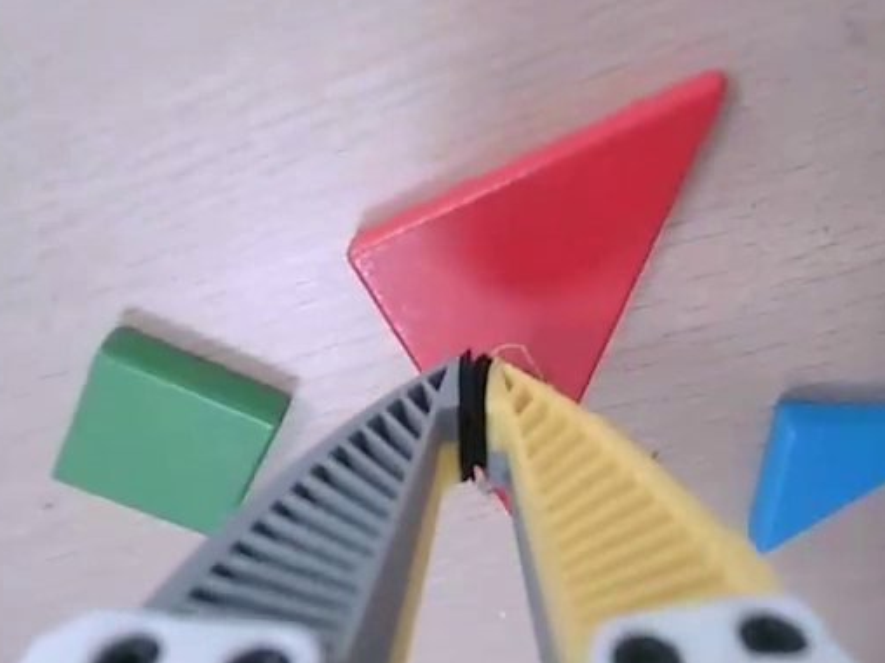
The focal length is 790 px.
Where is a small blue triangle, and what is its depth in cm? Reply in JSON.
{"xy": [838, 446], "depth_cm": 15.2}
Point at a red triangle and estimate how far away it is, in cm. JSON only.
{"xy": [535, 232], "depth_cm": 13.4}
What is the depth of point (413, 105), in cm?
12.9
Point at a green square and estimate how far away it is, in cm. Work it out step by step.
Location: (166, 421)
Edge pixels: (81, 398), (254, 471)
Apparent span = sqrt((254 - 81)^2 + (471 - 398)^2) = 188 px
Actual span ≈ 3.4 cm
Depth = focal length * actual span / apparent span = 790 * 3.4 / 188 = 14.3 cm
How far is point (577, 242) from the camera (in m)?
0.14
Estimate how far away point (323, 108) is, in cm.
13.0
